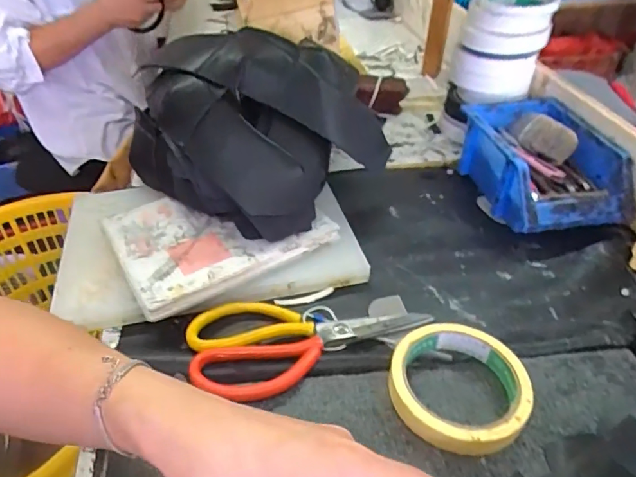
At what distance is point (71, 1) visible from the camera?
0.869 metres

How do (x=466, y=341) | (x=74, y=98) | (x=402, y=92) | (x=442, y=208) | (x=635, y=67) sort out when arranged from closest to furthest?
1. (x=466, y=341)
2. (x=442, y=208)
3. (x=402, y=92)
4. (x=74, y=98)
5. (x=635, y=67)

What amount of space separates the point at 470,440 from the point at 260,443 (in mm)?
171

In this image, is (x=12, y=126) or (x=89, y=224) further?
(x=12, y=126)

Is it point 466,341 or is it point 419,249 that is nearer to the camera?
point 466,341

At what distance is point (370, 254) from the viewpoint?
1.683 ft

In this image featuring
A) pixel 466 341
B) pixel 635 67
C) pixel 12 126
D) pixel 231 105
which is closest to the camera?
pixel 466 341

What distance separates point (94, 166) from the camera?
107.5 centimetres

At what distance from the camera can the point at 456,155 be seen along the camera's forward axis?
2.191 feet

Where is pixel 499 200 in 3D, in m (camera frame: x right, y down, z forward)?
(0.200, -0.042, 0.544)

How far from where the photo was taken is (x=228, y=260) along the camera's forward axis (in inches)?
17.28

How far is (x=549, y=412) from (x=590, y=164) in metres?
0.329

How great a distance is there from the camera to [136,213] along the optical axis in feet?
1.639

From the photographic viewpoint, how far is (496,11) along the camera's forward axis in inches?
23.28

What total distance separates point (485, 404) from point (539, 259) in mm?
201

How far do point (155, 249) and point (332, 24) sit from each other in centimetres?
43.8

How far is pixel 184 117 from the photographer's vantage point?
0.492 meters

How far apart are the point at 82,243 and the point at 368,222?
31.3 centimetres

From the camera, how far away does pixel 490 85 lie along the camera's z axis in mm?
672

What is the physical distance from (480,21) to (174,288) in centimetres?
49.3

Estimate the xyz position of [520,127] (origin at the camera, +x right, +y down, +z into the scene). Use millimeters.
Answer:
(247, -136, 601)

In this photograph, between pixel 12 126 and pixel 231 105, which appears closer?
pixel 231 105

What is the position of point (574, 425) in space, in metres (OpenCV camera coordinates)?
(0.177, 0.130, 0.344)
